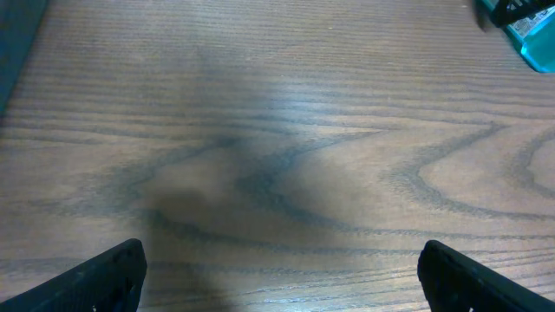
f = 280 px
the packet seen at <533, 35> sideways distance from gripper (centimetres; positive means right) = 22.2
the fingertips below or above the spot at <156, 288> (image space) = above
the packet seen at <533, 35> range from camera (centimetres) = 24.3
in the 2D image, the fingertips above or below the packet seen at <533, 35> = below
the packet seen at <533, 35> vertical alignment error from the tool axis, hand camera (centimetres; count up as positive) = 6.0
